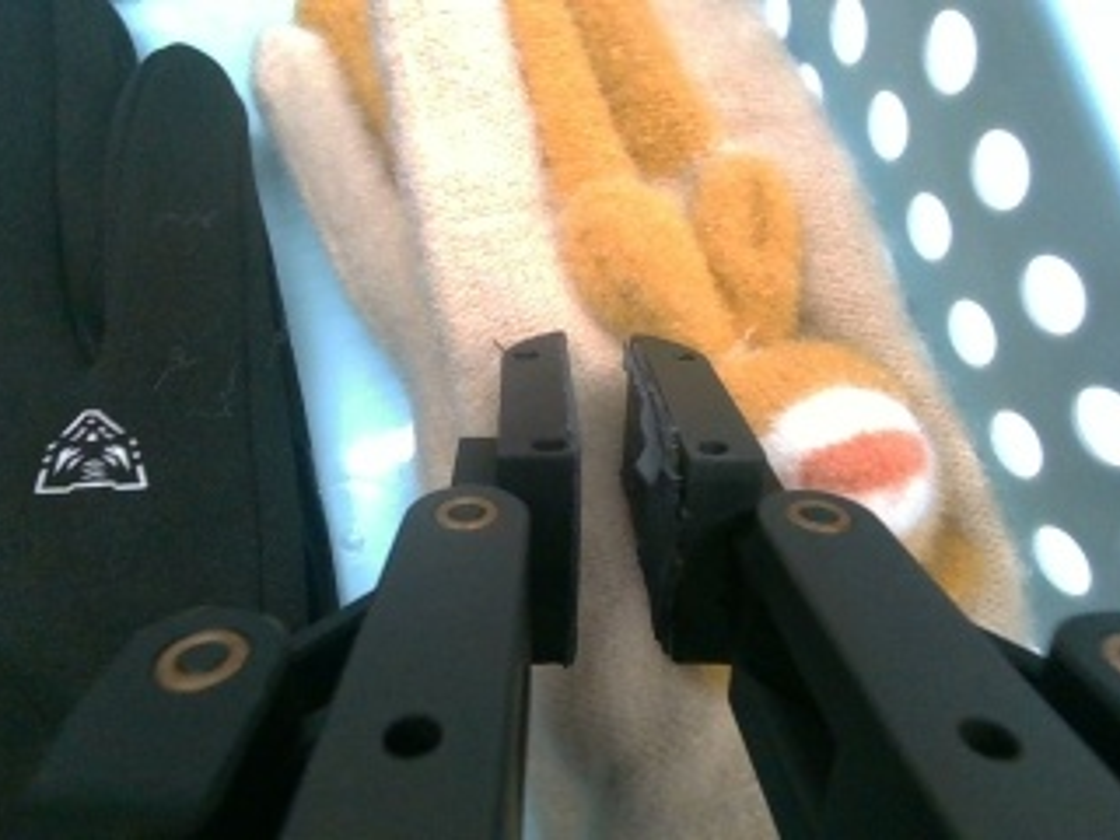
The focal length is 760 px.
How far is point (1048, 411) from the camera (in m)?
0.087
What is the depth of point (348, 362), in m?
0.149
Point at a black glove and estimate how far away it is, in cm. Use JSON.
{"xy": [22, 435], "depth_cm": 11.3}
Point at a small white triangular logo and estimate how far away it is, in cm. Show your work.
Pixel: (89, 460)
Endpoints: (86, 411), (89, 488)
Apparent span = sqrt((89 - 86)**2 + (488 - 411)**2) = 77 px
Real span ~ 1.2 cm
Distance from the camera = focal length * real span / apparent span = 760 * 1.2 / 77 = 11.8 cm
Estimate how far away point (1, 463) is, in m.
0.112
